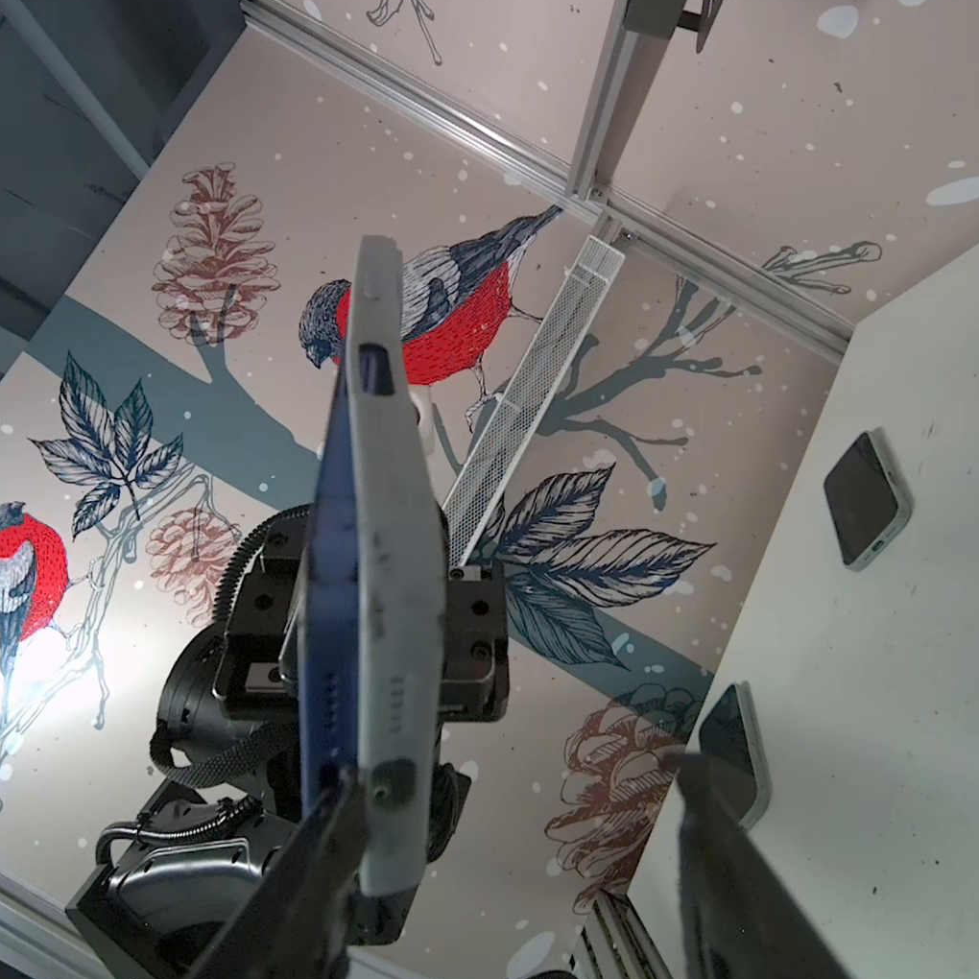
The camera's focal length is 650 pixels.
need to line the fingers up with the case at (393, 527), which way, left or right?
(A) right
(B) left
(B) left
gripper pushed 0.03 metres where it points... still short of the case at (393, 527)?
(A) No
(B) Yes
(A) No
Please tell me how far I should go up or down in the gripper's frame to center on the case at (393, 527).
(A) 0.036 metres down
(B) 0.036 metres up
(B) 0.036 metres up
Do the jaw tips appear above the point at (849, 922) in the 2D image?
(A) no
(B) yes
(B) yes
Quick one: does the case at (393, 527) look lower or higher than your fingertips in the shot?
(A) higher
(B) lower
(A) higher
